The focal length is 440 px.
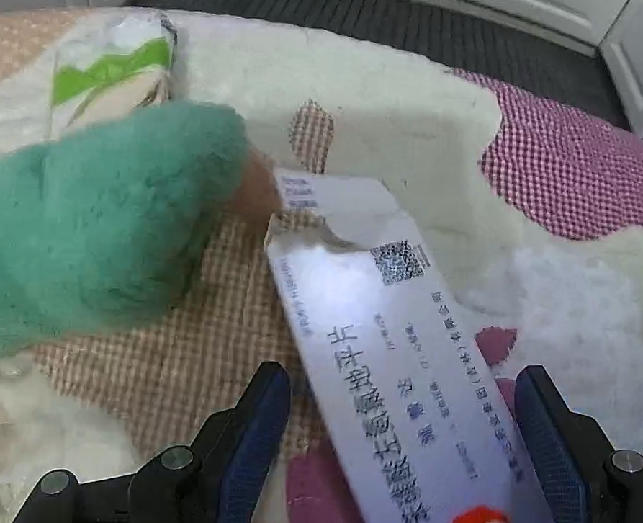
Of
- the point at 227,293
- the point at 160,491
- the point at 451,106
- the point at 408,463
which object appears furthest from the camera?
the point at 451,106

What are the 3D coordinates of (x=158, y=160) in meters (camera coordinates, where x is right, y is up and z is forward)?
(-0.039, 0.023, 0.098)

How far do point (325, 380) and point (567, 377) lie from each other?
84 mm

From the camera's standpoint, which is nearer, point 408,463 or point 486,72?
point 408,463

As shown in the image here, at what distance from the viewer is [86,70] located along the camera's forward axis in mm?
153

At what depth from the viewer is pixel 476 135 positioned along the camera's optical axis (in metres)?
0.172

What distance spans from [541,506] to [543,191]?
0.122 m

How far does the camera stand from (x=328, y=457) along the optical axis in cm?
11.6

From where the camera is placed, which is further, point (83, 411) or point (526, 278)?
point (526, 278)

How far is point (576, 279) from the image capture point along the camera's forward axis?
0.146 m

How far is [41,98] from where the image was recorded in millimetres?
172

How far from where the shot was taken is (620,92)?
0.973 m

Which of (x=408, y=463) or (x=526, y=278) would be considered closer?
(x=408, y=463)

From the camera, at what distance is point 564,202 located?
0.527ft

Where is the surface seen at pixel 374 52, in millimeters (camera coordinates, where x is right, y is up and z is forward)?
(22, 99, 193)

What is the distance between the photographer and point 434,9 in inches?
44.67

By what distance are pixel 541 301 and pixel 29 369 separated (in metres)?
0.175

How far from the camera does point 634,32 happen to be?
90.0 cm

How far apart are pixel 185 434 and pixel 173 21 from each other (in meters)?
0.193

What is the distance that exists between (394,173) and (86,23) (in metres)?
0.196

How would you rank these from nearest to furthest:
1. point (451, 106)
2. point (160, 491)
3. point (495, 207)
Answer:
point (160, 491) < point (495, 207) < point (451, 106)

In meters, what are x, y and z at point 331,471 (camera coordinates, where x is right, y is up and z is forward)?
(0.001, -0.058, 0.114)

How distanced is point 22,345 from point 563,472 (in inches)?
5.80
